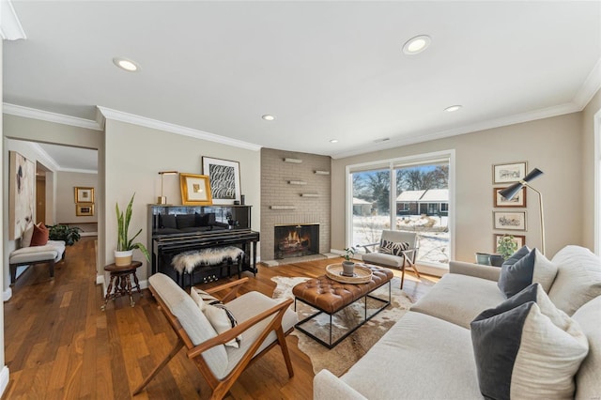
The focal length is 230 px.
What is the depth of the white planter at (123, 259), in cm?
282.8
